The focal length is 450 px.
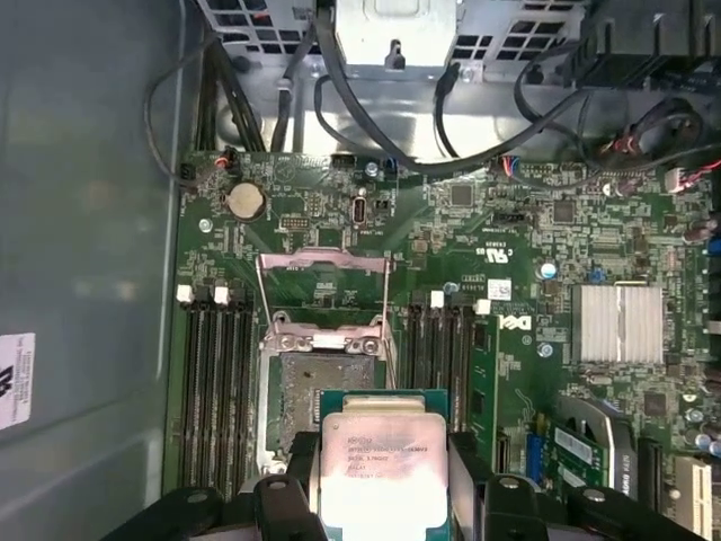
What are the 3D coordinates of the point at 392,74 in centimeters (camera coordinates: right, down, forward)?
(1.4, -8.3, 18.5)

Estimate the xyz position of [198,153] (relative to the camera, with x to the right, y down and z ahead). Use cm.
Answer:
(-9.3, -7.1, 26.0)

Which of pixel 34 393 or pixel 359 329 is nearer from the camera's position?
pixel 34 393

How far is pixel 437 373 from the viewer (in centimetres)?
24.6

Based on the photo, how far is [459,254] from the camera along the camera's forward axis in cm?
25.3

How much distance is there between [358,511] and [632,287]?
0.622 feet

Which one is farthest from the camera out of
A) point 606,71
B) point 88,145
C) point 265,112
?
point 265,112

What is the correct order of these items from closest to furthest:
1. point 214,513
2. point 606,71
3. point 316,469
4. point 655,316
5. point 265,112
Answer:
point 214,513 → point 316,469 → point 606,71 → point 655,316 → point 265,112

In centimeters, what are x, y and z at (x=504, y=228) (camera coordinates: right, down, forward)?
(8.3, -2.7, 25.3)

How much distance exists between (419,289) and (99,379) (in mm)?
162

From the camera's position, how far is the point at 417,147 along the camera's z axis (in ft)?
0.886

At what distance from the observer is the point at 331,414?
15.5 centimetres

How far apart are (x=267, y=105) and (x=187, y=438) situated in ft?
0.665

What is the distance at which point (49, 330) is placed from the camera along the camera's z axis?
0.159 m

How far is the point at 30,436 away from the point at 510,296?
8.87 inches

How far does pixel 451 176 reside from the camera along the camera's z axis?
255 millimetres

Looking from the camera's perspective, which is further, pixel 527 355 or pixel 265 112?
pixel 265 112

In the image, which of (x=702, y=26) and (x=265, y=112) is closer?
(x=702, y=26)

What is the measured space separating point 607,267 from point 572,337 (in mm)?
44

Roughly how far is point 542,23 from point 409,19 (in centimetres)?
9.5

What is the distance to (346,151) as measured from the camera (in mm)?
272

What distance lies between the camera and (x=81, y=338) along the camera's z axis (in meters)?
0.178

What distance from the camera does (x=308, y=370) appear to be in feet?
0.806
